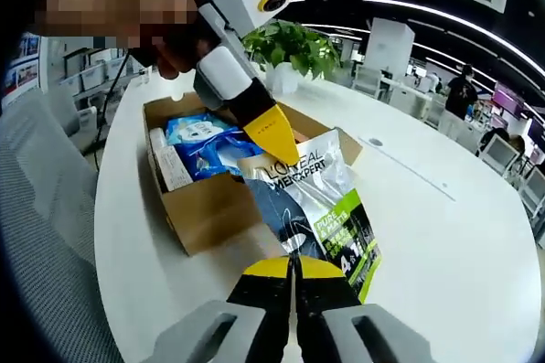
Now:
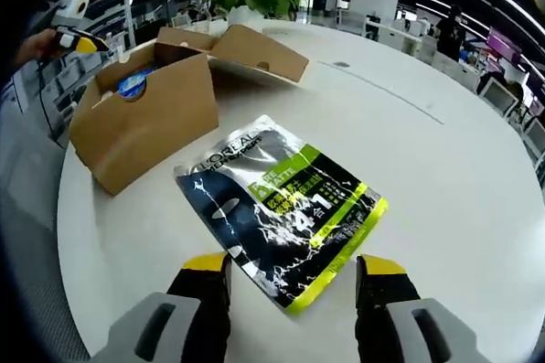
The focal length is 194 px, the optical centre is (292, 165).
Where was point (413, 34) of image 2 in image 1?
[423, 91]
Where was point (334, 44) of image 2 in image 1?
[363, 113]
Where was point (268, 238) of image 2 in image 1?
hidden
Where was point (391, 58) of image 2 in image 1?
[413, 131]
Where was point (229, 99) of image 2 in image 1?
hidden
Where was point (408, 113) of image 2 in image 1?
[430, 195]
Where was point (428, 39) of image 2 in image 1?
[439, 99]
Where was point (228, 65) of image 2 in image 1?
hidden
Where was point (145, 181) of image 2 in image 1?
[226, 251]
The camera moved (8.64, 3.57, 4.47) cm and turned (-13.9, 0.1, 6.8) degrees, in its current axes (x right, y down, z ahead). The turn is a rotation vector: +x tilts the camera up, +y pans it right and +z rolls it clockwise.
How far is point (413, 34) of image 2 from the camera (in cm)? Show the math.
In image 1: (423, 91)
Lens distortion: too large to triangulate
Estimated depth ≈ 342.9 cm
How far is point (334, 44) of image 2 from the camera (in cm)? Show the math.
In image 1: (363, 113)
Lens distortion: too large to triangulate
Estimated depth ≈ 55.6 cm
